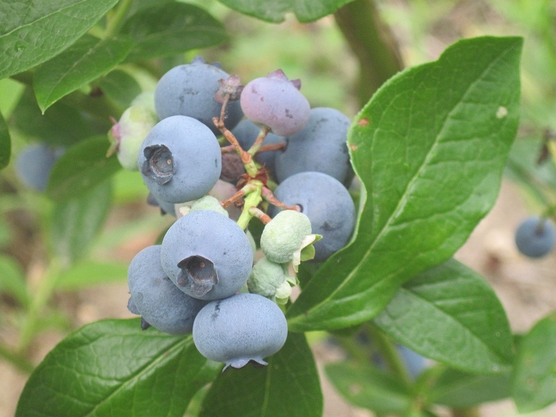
[INFO] the small leaf near x=418, y=176 z distance from camera (metres): 0.171
[INFO] further back: the spot at pixel x=231, y=260 or the spot at pixel x=440, y=99: spot at pixel x=440, y=99
[INFO] dist the ripe blue blueberry near x=240, y=329 to the blueberry cluster near x=222, y=197 (metres): 0.029
